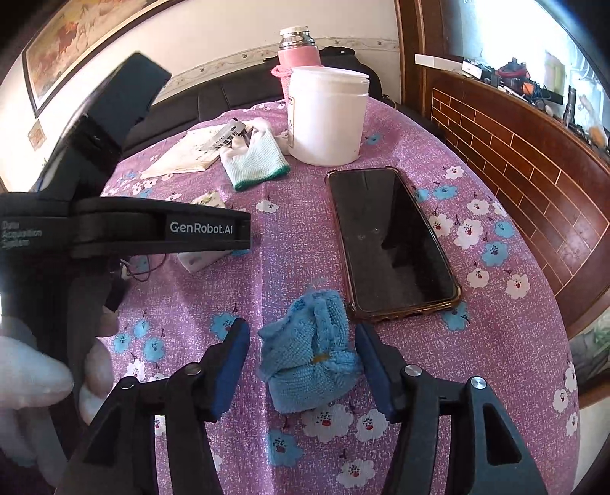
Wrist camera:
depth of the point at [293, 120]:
212 mm
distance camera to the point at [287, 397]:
97 mm
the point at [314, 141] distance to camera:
218 mm
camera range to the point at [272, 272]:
163 mm
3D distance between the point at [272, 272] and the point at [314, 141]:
147 mm
